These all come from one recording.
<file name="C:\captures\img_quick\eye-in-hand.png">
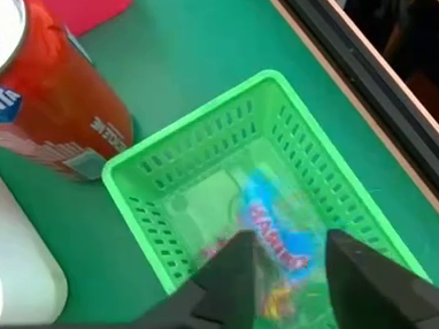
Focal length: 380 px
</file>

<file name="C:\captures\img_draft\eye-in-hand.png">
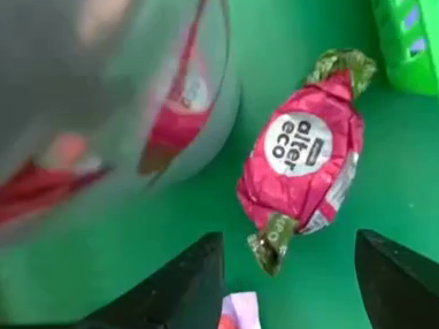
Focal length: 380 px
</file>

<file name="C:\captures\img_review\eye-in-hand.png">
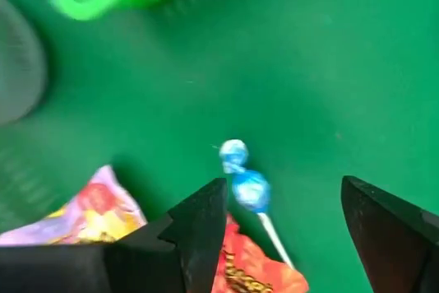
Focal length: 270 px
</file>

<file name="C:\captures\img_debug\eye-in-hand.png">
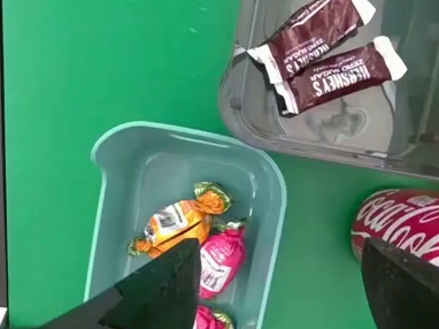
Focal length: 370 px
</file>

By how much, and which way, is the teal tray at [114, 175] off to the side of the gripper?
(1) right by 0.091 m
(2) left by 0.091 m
(2)

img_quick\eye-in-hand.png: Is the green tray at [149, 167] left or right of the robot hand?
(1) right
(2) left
(2)

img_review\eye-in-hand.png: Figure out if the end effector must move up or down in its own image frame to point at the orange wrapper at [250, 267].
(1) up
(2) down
(2)

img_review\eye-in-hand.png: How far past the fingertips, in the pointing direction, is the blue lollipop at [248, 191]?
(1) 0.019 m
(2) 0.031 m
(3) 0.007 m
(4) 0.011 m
(2)

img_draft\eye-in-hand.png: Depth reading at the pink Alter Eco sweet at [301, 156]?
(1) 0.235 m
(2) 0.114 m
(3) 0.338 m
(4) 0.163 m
(2)

